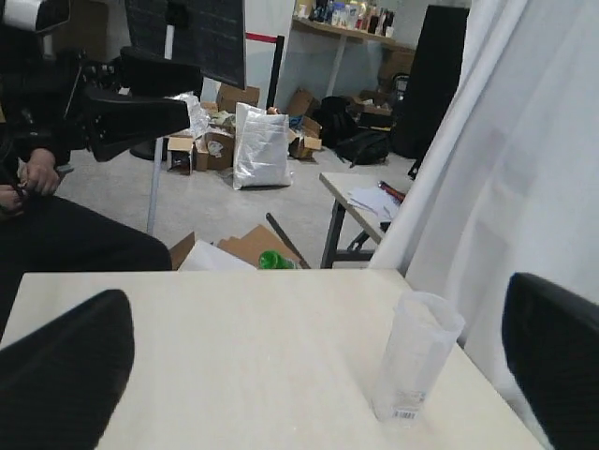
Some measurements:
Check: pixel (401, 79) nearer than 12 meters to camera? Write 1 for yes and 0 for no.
1
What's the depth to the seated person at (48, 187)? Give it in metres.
From the viewpoint of this photo, the seated person at (48, 187) is 1.2 meters away.
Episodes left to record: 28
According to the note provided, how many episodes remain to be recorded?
28 episodes
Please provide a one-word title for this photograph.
Workshop
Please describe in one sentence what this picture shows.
A translucent plastic container stands on a pale tabletop beside a white curtain, with a partly visible seated person, black gripper parts and a cluttered floor with cardboard boxes in the background.
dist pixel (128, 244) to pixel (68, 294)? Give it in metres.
Straight-line distance, pixel (128, 244) to pixel (68, 294): 0.5 meters.
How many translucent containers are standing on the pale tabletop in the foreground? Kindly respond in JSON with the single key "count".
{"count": 1}
